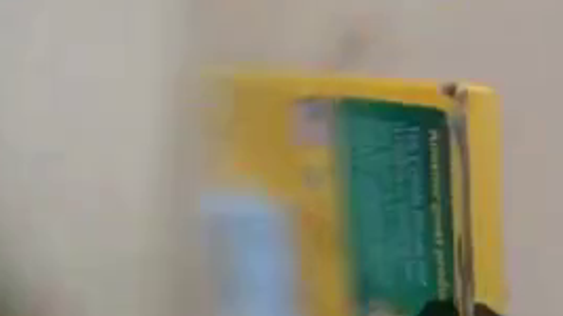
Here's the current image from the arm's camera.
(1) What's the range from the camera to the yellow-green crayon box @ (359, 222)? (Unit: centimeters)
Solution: 12.9 cm
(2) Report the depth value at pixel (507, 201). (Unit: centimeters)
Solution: 20.9 cm
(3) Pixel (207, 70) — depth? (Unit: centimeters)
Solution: 22.0 cm
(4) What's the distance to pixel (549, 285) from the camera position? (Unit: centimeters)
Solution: 20.2 cm
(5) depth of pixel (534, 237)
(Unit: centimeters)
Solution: 20.5 cm
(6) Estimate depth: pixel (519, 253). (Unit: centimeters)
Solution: 20.4 cm
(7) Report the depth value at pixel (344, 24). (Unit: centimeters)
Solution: 22.3 cm
